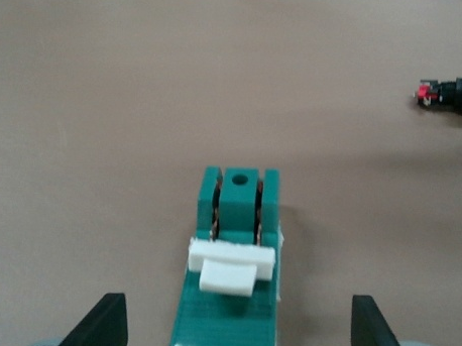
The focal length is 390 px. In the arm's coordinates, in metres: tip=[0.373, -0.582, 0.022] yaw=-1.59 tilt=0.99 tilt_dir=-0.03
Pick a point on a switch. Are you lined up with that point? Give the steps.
Switch: pixel (230, 301)
Going straight down, the gripper lands at: (238, 317)
Error right in the image: about -0.004 m
Error up in the image: about 0.008 m
Image right, in the arm's axes = (cos(yaw), sin(yaw)) = (cos(-1.59), sin(-1.59)) = (-0.019, -1.000)
Image up, in the arm's axes = (-sin(yaw), cos(yaw)) = (1.000, -0.019)
Move = error right * image right + error up * image up = -0.004 * (-0.019, -1.000) + 0.008 * (1.000, -0.019) = (0.008, 0.004) m
Target = tip + move = (0.373, -0.582) + (0.008, 0.004) = (0.381, -0.578) m
Distance to move = sqrt(0.008^2 + 0.004^2) = 0.009 m
Lined up (within 0.02 m)? 0.009 < 0.02, so yes
